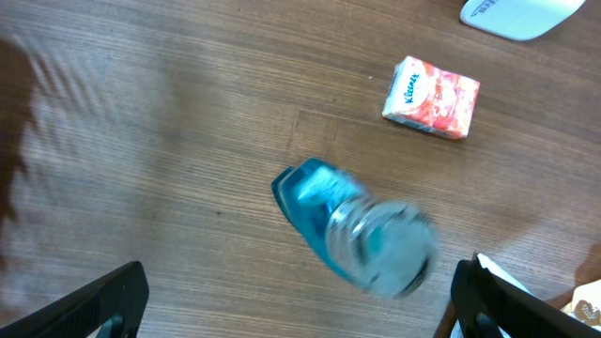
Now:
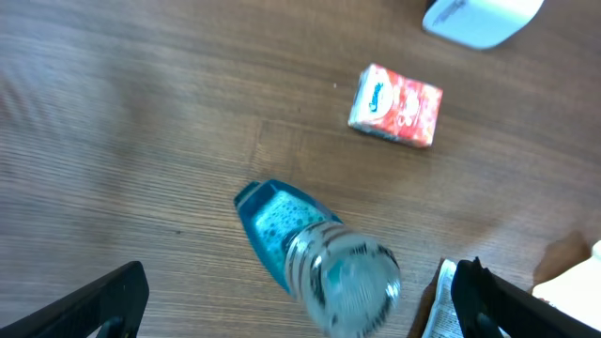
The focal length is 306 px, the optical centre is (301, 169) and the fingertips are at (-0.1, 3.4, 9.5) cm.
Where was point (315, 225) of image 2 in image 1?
[354, 198]
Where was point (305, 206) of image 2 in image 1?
[345, 182]
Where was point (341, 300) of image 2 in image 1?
[380, 260]
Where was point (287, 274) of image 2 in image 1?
[328, 241]
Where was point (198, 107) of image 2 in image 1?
[239, 96]
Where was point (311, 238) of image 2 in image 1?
[352, 207]
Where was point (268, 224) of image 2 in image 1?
[309, 199]
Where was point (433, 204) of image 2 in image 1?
[467, 196]
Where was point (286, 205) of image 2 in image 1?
[327, 180]
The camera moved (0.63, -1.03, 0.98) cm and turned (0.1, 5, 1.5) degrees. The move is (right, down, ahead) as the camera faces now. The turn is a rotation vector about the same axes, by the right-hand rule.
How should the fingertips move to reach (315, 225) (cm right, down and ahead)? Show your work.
In image 1: (354, 198)
Lens distortion: small
With the camera's turn undone = (354, 198) rotated by (-0.1, -5, -1.5) degrees = (328, 197)
Disparity in y = 197 - 225 = -28 px
Pixels from centre = 197 - 169 = 28 px
Depth = (focal length · move down - pixels from centre · move ahead) / disparity = (306 · (-1.03) - 28 · 0.98) / (-28) = (-315.18 - 27.44) / (-28) = -342.62 / (-28) = 12.2 cm
Right of the camera = (x - centre x) · depth / focal length = (315 - 301) · 12.2 / 306 = 0.6 cm
Down from the camera = (y - centre y) · depth / focal length = (225 - 169) · 12.2 / 306 = 2.2 cm
From the fingertips = (right, down, depth) - fingertips = (0.6, 2.2, 12.2) - (-0.1, 3.4, 9.5) = (0.7, -1.2, 2.7) cm
Between the fingers? no
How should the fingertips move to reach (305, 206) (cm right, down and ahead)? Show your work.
In image 1: (345, 182)
Lens distortion: small
With the camera's turn undone = (345, 182) rotated by (-0.1, -5, -1.5) degrees = (318, 182)
Disparity in y = 182 - 206 = -24 px
Pixels from centre = 182 - 169 = 13 px
Depth = (focal length · move down - pixels from centre · move ahead) / disparity = (306 · (-1.03) - 13 · 0.98) / (-24) = (-315.18 - 12.74) / (-24) = -327.92 / (-24) = 13.7 cm
Right of the camera = (x - centre x) · depth / focal length = (305 - 301) · 13.7 / 306 = 0.2 cm
Down from the camera = (y - centre y) · depth / focal length = (206 - 169) · 13.7 / 306 = 1.7 cm
From the fingertips = (right, down, depth) - fingertips = (0.2, 1.7, 13.7) - (-0.1, 3.4, 9.5) = (0.3, -1.7, 4.2) cm
Between the fingers? no
